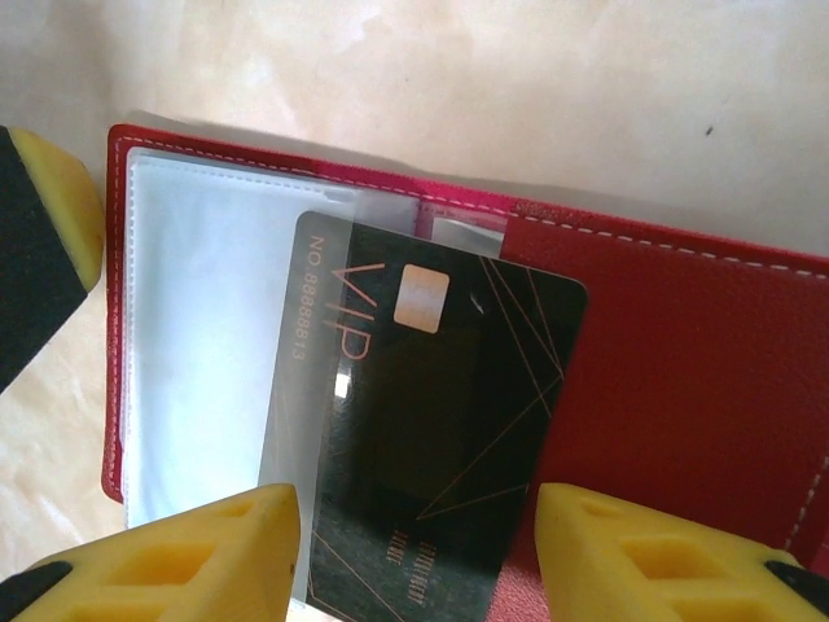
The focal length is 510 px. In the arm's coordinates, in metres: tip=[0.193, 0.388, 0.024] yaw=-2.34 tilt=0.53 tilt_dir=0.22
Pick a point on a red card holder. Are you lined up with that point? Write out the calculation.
Red card holder: at (672, 350)
Going straight down, the gripper lands at: (433, 491)
Error right in the image ≈ 0.040 m
Error up in the image ≈ 0.032 m
Image right, in the arm's axes = (cos(yaw), sin(yaw)) = (cos(-2.34), sin(-2.34)) = (-0.696, -0.718)
Image up, in the arm's axes = (-sin(yaw), cos(yaw)) = (0.718, -0.696)
Move = error right · image right + error up · image up = 0.040 · (-0.696, -0.718) + 0.032 · (0.718, -0.696) = (-0.005, -0.051) m
New position = tip + move = (0.193, 0.388) + (-0.005, -0.051) = (0.188, 0.337) m
Length of the move = √((-0.005)² + (-0.051)²) = 0.051 m
Lined up (within 0.02 m)? 0.051 ≥ 0.02, so no
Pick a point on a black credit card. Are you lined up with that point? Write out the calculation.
Black credit card: at (426, 390)
Going straight down, the gripper lands at: (433, 491)
Error right in the image ≈ -0.001 m
Error up in the image ≈ 0.021 m
Image right, in the arm's axes = (cos(yaw), sin(yaw)) = (cos(-2.34), sin(-2.34)) = (-0.696, -0.718)
Image up, in the arm's axes = (-sin(yaw), cos(yaw)) = (0.718, -0.696)
Move = error right · image right + error up · image up = -0.001 · (-0.696, -0.718) + 0.021 · (0.718, -0.696) = (0.016, -0.014) m
New position = tip + move = (0.193, 0.388) + (0.016, -0.014) = (0.209, 0.374) m
Length of the move = √(0.016² + (-0.014)²) = 0.021 m
Lined up (within 0.02 m)? 0.021 ≥ 0.02, so no
